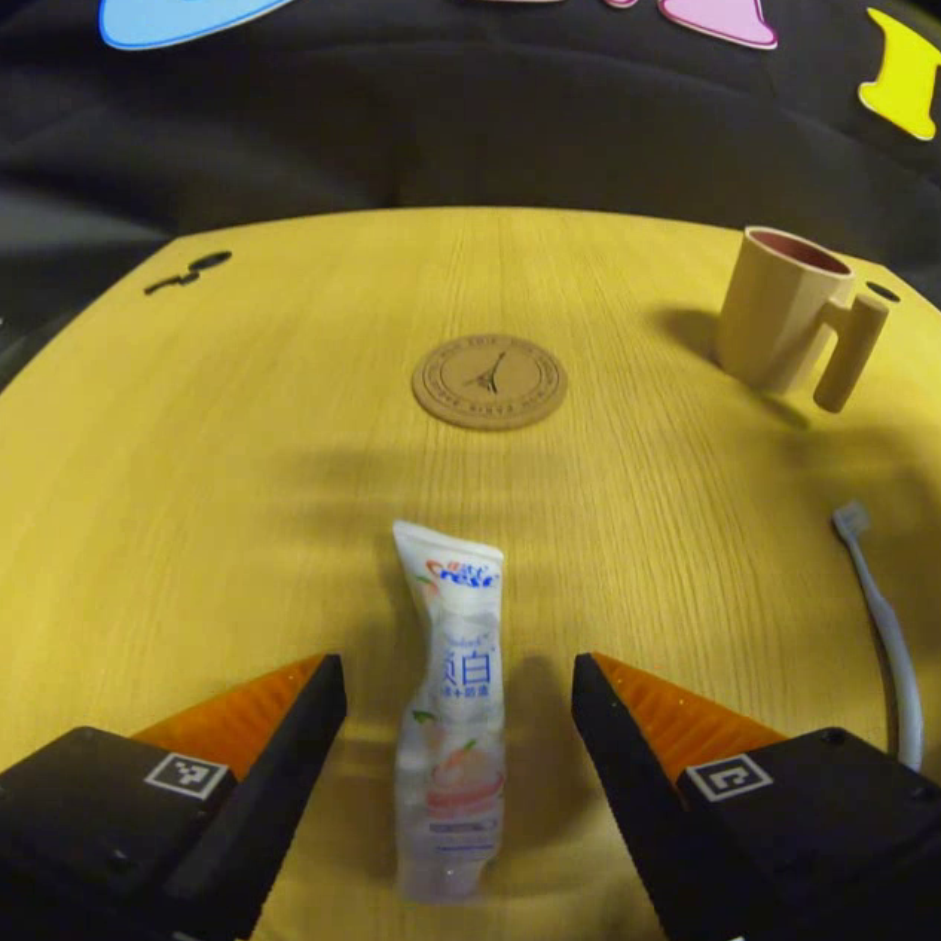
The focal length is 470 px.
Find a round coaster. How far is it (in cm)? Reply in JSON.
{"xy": [489, 379], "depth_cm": 27.4}
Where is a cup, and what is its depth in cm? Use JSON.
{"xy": [794, 317], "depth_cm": 22.7}
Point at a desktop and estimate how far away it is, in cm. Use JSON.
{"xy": [137, 488], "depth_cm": 22.0}
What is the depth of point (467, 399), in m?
0.263
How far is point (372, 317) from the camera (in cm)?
33.3
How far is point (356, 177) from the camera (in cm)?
46.3
